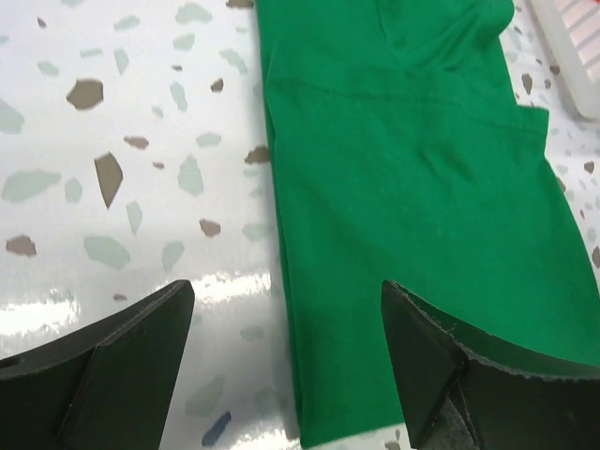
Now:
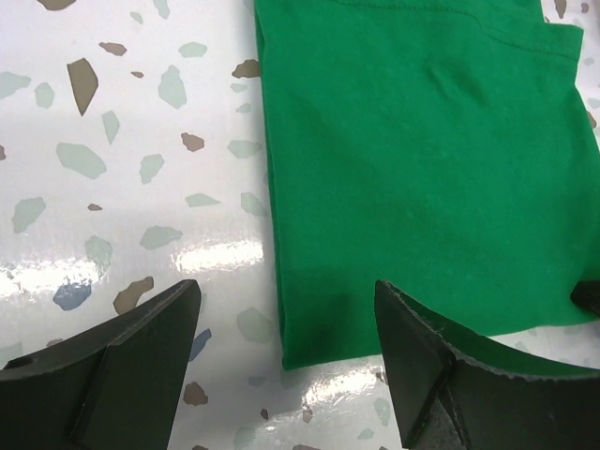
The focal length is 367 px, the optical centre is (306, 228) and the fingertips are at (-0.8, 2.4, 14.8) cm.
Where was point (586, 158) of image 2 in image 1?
[563, 222]
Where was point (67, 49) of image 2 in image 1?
[94, 144]
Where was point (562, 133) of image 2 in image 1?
[539, 200]
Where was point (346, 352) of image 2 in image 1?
[358, 424]
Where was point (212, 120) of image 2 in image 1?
[227, 205]
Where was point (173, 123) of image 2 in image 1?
[192, 210]
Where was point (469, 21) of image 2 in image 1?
[454, 109]
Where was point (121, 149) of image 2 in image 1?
[144, 238]
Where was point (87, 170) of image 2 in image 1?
[113, 261]
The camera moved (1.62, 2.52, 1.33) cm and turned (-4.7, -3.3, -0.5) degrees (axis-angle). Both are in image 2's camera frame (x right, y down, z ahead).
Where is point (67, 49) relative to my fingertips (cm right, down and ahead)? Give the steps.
Match in image 1: (94, 144)
Lens distortion: small
Corrected for the turn = (94, 144) rotated by (4.7, 3.3, 0.5) degrees = (118, 113)
Disparity in y = 113 - 49 = 64 px
Pixels from centre = 113 - 228 = -115 px
Depth = (focal length * move down - pixels from centre * move ahead) / disparity = (367 * 2.52 - (-115) * 1.33) / 64 = (924.84 - (-152.95)) / 64 = 1077.79 / 64 = 16.8 cm
Right of the camera ~ -11.1 cm
Down from the camera ~ -8.4 cm
From the fingertips = (right, down, depth) - fingertips = (-11.1, -8.4, 16.8) - (-0.8, 2.4, 14.8) = (-10.3, -10.8, 2.0) cm
Would closing now pinch that exact spot? no
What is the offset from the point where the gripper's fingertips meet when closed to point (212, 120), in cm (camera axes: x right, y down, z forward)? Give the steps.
Match in image 1: (227, 205)
Lens distortion: small
Corrected for the turn = (227, 205) rotated by (4.7, 3.3, 0.5) degrees = (249, 174)
Disparity in y = 174 - 120 = 54 px
Pixels from centre = 174 - 228 = -54 px
Depth = (focal length * move down - pixels from centre * move ahead) / disparity = (367 * 2.52 - (-54) * 1.33) / 54 = (924.84 - (-71.82)) / 54 = 996.66 / 54 = 18.5 cm
Right of the camera = (x - centre x) * depth / focal length = (212 - 306) * 18.5 / 367 = -4.7 cm
Down from the camera = (y - centre y) * depth / focal length = (120 - 228) * 18.5 / 367 = -5.4 cm
From the fingertips = (right, down, depth) - fingertips = (-4.7, -5.4, 18.5) - (-0.8, 2.4, 14.8) = (-3.9, -7.8, 3.7) cm
Would closing now pinch that exact spot? no
